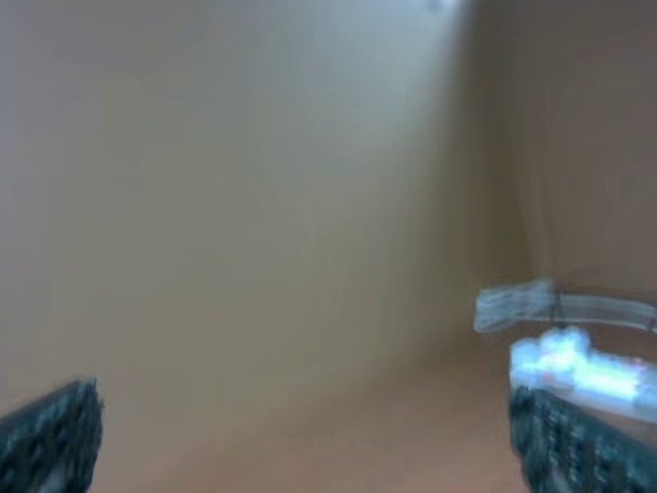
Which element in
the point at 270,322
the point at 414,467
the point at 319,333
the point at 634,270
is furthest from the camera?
the point at 634,270

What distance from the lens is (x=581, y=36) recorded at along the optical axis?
0.880 m

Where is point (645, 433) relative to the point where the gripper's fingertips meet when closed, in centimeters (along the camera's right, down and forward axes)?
(35.0, 17.0, 39.5)

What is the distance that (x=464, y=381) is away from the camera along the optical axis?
27.21 inches

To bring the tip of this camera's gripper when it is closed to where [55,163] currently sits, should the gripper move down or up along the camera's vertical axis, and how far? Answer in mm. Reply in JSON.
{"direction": "up", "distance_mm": 139}

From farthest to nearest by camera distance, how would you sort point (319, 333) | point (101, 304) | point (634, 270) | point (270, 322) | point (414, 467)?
point (634, 270) → point (319, 333) → point (270, 322) → point (101, 304) → point (414, 467)

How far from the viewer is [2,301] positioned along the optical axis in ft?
1.715

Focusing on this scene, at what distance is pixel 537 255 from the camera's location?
1.059 meters

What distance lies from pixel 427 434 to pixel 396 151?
0.512 m

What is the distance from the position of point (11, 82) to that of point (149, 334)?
0.361 meters

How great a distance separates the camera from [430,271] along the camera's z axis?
90.3cm

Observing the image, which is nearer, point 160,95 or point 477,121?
point 160,95

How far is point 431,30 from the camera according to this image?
0.911 m

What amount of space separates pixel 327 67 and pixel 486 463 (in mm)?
643

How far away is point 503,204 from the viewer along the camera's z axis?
1.026m

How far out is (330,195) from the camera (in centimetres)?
77.6

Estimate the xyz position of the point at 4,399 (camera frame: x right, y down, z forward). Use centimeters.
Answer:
(-39.5, 18.6, 52.3)

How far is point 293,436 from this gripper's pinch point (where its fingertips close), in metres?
0.589

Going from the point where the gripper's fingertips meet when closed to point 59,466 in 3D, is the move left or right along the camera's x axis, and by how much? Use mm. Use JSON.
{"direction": "left", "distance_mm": 47}

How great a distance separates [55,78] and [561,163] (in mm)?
943

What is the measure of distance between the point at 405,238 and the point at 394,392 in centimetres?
30.0

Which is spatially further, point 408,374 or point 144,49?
point 408,374

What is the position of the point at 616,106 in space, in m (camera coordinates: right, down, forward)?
(0.550, -0.268, 0.856)

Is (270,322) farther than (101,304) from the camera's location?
Yes

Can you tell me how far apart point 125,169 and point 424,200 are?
0.560 m

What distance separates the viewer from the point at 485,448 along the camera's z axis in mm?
518

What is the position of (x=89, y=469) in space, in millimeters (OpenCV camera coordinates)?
(-51, 47, 92)
